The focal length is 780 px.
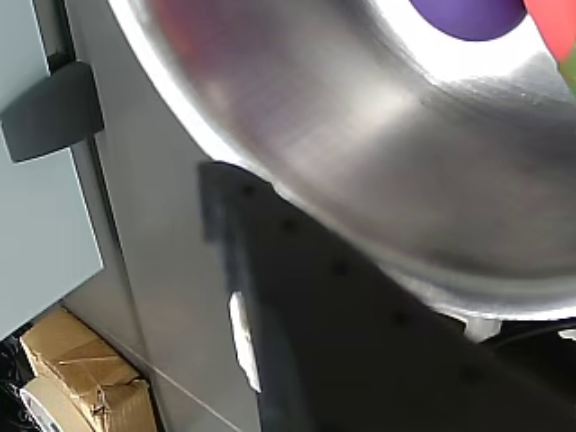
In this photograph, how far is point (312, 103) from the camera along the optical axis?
274 mm

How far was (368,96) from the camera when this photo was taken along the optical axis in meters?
0.282

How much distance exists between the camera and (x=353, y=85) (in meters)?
0.282

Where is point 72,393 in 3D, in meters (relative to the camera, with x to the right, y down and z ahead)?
(-0.197, 0.163, 0.682)

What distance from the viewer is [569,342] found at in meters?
0.315

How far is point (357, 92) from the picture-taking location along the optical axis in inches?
11.06

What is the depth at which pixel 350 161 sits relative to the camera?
0.265 metres

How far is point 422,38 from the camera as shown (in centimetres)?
28.4

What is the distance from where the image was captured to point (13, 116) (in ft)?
1.559

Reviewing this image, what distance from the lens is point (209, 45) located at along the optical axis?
0.864ft

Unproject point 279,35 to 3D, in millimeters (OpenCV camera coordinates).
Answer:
(-2, -65, 276)
